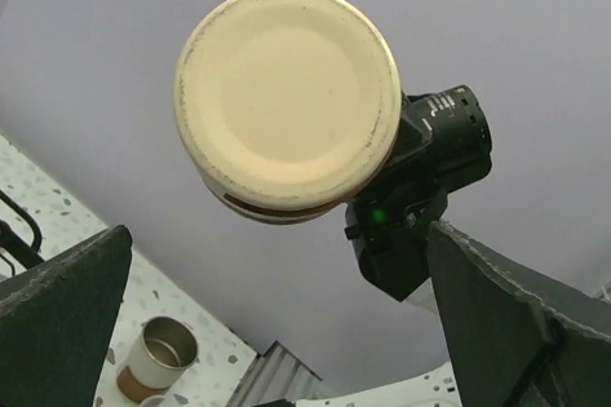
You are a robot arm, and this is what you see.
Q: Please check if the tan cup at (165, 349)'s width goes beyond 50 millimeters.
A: Yes.
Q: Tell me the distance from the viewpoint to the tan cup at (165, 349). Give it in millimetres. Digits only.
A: 654
